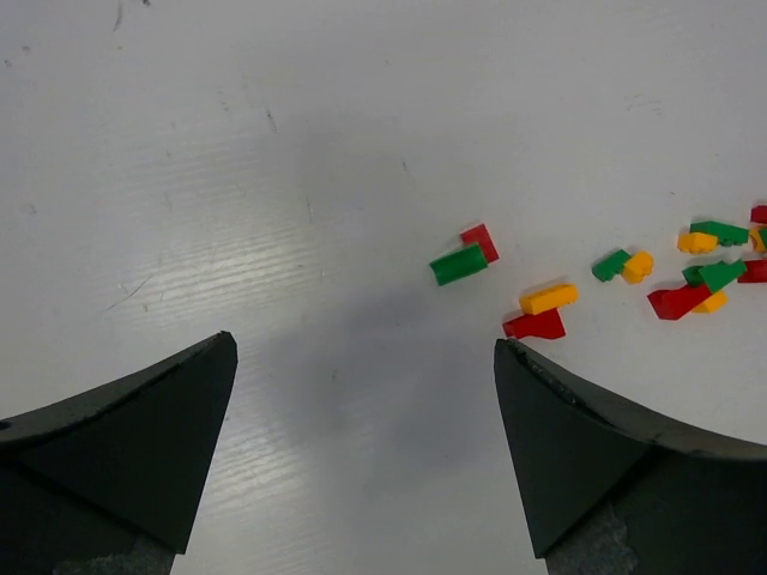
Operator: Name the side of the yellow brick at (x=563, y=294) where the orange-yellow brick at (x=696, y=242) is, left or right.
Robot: right
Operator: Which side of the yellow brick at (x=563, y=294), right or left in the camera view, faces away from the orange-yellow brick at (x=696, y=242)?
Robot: left
